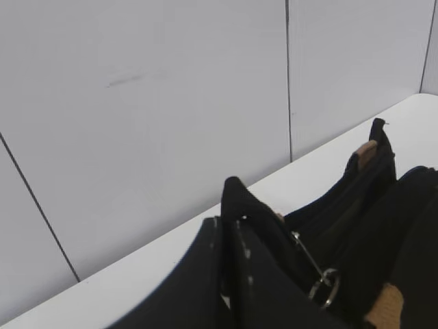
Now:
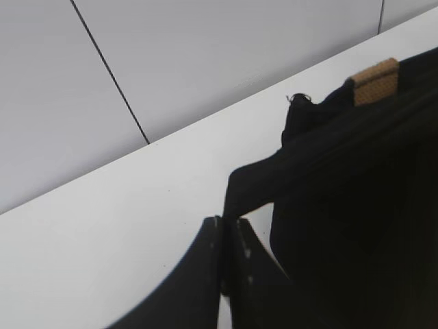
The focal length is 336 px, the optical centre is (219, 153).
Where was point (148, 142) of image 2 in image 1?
[78, 280]
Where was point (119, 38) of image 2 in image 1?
[55, 181]
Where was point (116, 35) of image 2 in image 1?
[53, 180]
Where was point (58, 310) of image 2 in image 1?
out of view
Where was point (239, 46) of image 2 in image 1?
[171, 180]
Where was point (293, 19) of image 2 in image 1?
[218, 156]
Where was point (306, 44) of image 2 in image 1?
[231, 175]
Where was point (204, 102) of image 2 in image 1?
[139, 233]
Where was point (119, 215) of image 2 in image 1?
out of view
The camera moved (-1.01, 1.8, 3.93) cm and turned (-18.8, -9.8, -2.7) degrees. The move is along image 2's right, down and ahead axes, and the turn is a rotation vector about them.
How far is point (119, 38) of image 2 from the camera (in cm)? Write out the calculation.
Match in image 1: (55, 181)
Lens distortion: small
Corrected for the turn = (55, 181) rotated by (18.8, 9.8, 2.7) degrees = (119, 64)
Shift in y = 64 - 38 = 26 px
Pixels from centre = 64 - 153 = -89 px
Depth = (focal length * move down - pixels from centre * move ahead) / shift = (336 * 1.8 - (-89) * 3.93) / 26 = (604.8 - (-349.77)) / 26 = 954.57 / 26 = 36.7 cm
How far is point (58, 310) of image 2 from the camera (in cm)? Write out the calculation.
Match in image 1: out of view, so can't triangulate
Depth by eye ≈ 32.0 cm
